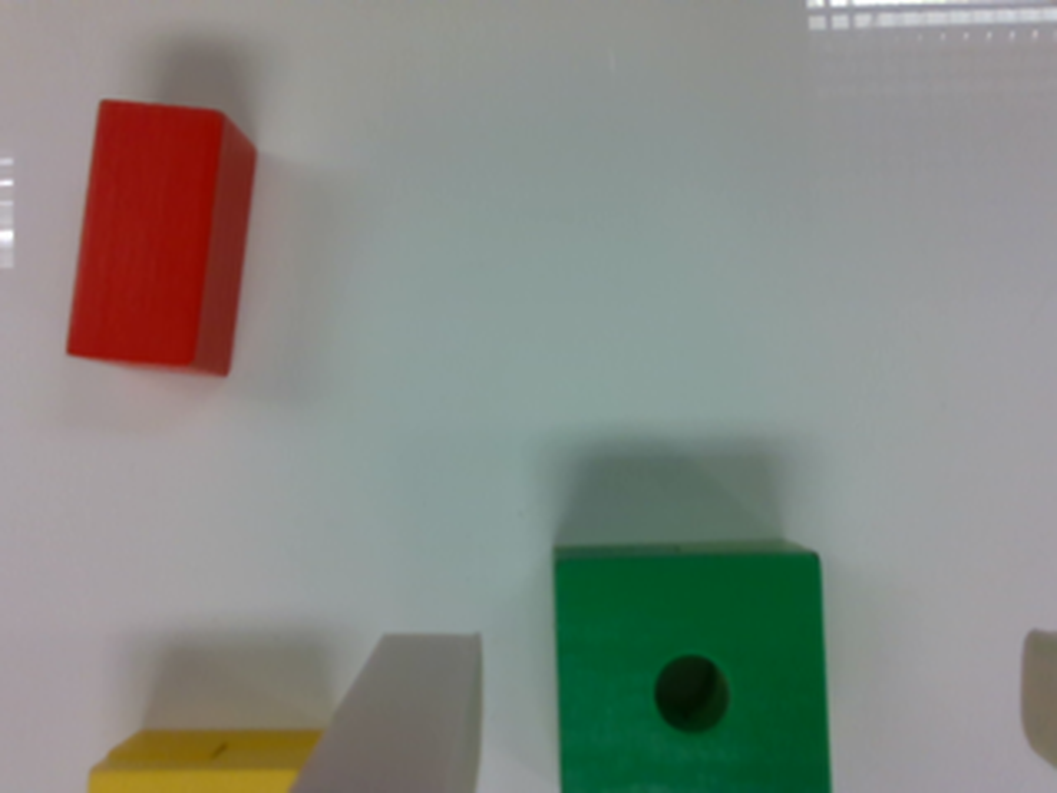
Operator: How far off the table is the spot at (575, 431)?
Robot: 0.0 centimetres
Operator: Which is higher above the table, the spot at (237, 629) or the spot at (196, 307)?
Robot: the spot at (196, 307)
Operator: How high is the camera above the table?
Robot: 25.8 centimetres
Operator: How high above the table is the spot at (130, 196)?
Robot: 2.8 centimetres
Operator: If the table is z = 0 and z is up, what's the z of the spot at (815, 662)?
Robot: 3.0 centimetres
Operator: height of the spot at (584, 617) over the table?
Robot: 2.9 centimetres
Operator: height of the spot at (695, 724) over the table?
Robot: 2.5 centimetres
